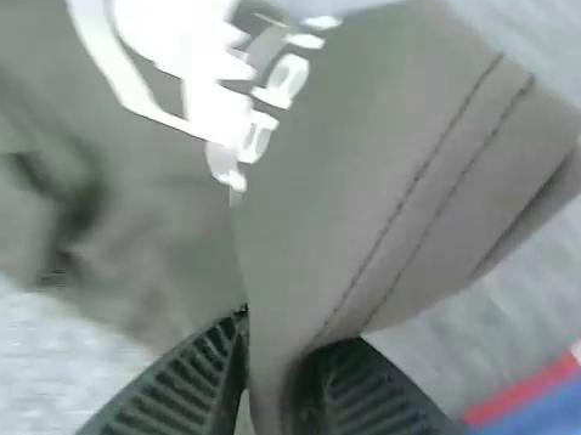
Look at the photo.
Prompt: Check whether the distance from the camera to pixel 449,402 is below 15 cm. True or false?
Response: False

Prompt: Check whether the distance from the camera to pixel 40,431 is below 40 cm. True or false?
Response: True

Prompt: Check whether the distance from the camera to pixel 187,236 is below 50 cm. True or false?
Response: True

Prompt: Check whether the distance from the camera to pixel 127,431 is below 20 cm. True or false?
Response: True

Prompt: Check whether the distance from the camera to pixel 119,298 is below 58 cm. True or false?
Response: True

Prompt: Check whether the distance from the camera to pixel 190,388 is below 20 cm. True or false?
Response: True

